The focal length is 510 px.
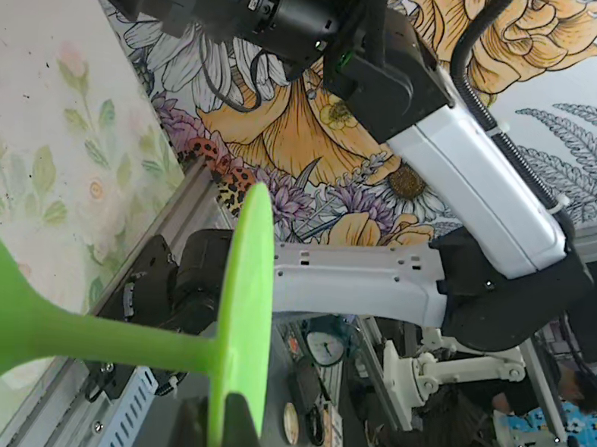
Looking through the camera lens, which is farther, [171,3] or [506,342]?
[506,342]

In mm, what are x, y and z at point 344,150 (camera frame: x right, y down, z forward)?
(64, -111, 807)

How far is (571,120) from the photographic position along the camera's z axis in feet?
2.44

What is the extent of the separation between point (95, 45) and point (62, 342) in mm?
626

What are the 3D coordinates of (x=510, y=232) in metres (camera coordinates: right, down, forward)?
(0.165, 0.002, 0.452)

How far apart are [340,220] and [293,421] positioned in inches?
12.82

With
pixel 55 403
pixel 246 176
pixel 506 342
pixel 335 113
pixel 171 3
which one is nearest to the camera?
pixel 171 3

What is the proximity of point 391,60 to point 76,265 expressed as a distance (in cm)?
37.3

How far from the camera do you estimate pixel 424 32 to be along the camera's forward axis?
0.71 meters

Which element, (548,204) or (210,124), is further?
(210,124)

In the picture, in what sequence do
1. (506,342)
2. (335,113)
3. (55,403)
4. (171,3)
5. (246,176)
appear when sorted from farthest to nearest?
(246,176) → (335,113) → (506,342) → (55,403) → (171,3)

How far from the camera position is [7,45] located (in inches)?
19.07

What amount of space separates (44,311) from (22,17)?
0.54 metres

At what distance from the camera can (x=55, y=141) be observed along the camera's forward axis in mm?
525

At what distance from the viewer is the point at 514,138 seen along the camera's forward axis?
76.8 cm

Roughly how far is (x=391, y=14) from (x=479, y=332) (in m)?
0.28

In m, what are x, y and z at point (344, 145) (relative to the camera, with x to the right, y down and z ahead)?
(0.066, -0.118, 0.804)

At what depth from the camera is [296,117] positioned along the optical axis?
31.19 inches

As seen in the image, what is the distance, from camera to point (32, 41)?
1.714ft

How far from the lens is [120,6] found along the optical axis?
0.27 m

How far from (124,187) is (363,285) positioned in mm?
311

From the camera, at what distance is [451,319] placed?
517 mm

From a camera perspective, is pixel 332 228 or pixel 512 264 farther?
pixel 332 228
